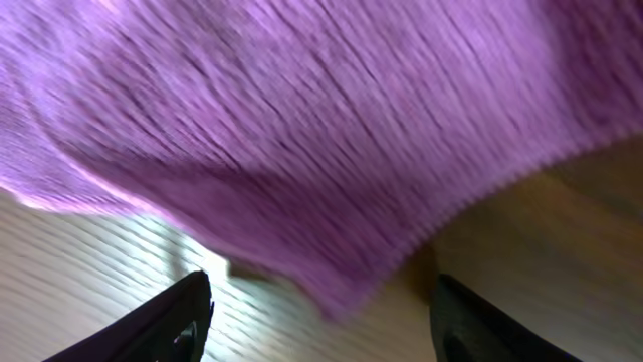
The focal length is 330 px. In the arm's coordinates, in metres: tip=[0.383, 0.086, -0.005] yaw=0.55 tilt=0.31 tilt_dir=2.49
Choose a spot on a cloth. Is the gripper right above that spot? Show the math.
Cloth: pixel (304, 125)
Spot straight below the gripper: (320, 290)
Error right in the picture ≈ -0.004 m
Error up in the picture ≈ 0.051 m
Picture right, in the arm's axes = (cos(yaw), sin(yaw)) = (cos(0.55), sin(0.55)) = (0.853, 0.523)
Picture up, in the arm's axes = (-sin(yaw), cos(yaw)) = (-0.523, 0.853)
Move = error right × picture right + error up × picture up = -0.004 × (0.853, 0.523) + 0.051 × (-0.523, 0.853) = (-0.030, 0.041) m
New position = tip + move = (0.383, 0.086) + (-0.030, 0.041) = (0.353, 0.127) m
Length of the move = √((-0.030)² + 0.041²) = 0.051 m
Lined up (within 0.02 m)? 0.051 ≥ 0.02, so no
